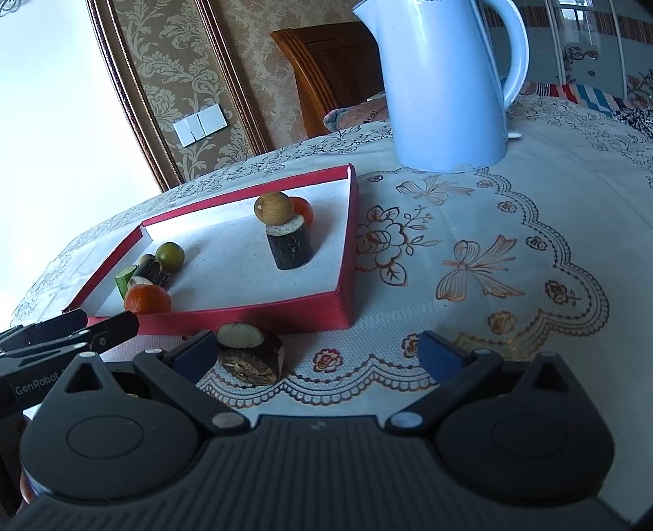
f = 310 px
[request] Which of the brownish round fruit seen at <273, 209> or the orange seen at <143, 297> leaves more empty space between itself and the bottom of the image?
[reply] The brownish round fruit.
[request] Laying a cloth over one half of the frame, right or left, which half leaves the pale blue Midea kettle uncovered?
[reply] Left.
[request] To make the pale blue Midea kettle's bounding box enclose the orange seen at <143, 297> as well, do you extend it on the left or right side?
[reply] Left.
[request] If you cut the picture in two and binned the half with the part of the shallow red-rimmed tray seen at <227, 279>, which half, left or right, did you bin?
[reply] Left.
